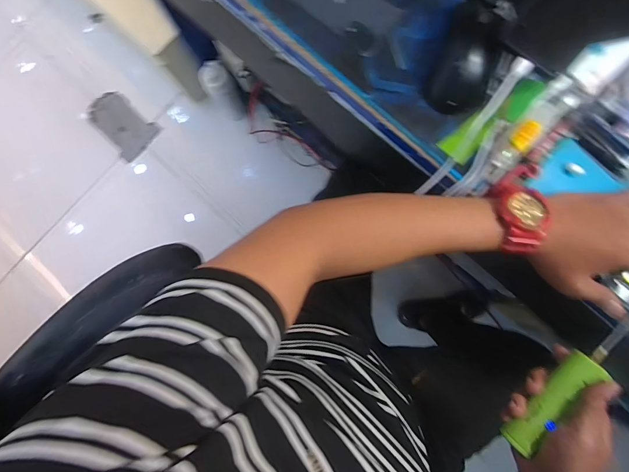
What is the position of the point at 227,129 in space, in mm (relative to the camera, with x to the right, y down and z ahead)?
(-291, -357, 1188)

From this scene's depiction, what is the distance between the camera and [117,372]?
0.184 metres

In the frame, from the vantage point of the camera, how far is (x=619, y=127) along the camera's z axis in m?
0.372

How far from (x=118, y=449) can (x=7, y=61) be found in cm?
207.8

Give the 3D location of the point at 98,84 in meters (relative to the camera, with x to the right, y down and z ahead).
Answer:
(-1.068, -0.749, 1.742)

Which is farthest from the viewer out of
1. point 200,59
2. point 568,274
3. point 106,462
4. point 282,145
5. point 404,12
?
point 282,145

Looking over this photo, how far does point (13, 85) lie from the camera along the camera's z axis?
5.285 ft

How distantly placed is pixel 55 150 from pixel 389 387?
206.5cm

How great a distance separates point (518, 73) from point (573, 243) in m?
0.179

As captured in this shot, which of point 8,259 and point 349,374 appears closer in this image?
point 349,374

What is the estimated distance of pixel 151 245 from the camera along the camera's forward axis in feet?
4.314

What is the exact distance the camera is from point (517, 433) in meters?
0.378

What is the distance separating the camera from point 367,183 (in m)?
0.704

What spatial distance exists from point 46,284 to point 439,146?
1.641m

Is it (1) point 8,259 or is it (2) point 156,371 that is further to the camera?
(1) point 8,259

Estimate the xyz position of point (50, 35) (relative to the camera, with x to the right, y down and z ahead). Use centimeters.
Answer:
(-118.0, -89.7, 157.1)

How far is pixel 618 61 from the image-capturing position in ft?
1.193

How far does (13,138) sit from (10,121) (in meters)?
0.077

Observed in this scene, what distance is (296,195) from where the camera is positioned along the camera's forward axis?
118.4 centimetres

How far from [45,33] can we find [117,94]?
28.31 inches

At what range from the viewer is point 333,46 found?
42.3cm

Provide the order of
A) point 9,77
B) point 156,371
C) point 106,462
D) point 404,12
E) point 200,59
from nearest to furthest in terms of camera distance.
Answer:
point 106,462
point 156,371
point 404,12
point 200,59
point 9,77

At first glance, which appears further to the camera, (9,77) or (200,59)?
(9,77)
